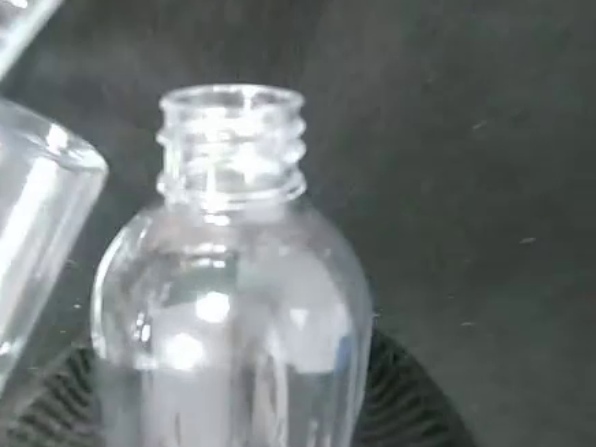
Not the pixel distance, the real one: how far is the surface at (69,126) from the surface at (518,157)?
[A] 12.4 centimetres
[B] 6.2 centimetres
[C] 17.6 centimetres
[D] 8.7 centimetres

A

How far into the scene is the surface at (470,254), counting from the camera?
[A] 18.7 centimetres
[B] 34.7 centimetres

A

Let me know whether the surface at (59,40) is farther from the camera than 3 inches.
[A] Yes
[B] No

A

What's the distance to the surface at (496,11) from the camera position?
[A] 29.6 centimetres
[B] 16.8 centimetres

B

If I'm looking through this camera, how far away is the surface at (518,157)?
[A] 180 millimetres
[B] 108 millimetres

A

